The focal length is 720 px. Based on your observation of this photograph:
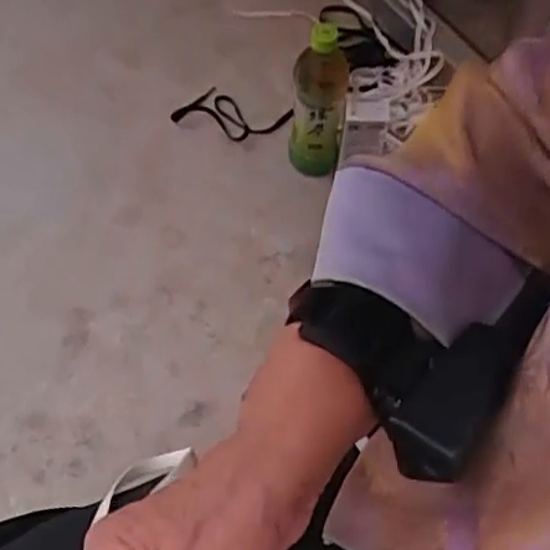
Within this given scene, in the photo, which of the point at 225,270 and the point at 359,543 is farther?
the point at 225,270

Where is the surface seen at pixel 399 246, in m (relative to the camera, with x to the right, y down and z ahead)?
(0.053, -0.012, 0.306)

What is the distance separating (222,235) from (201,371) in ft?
0.782

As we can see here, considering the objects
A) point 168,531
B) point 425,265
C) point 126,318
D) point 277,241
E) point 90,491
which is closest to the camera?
point 168,531

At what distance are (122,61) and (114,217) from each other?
346mm

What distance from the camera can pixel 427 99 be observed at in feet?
3.774

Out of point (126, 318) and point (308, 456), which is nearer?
point (308, 456)

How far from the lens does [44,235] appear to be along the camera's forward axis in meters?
1.029

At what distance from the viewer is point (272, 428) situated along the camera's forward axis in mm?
276

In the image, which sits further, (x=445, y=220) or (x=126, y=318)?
(x=126, y=318)

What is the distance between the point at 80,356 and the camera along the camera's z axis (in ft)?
2.895

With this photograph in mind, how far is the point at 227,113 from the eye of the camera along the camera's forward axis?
3.653 ft

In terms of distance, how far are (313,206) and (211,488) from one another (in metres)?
0.789

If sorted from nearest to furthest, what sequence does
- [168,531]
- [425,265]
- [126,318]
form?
[168,531] < [425,265] < [126,318]

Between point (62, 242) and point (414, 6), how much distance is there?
2.224 ft

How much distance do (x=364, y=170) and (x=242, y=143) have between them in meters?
0.789

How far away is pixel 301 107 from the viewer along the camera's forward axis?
936mm

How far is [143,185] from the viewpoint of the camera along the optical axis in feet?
3.607

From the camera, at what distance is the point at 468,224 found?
310 mm

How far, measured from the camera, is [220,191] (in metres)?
1.073

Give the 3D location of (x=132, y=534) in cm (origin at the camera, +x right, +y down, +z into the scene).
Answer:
(-5.2, 9.5, 25.9)

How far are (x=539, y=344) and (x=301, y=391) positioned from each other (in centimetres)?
9.7

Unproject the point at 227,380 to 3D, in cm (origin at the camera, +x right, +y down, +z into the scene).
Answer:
(-5.6, 12.7, 85.4)
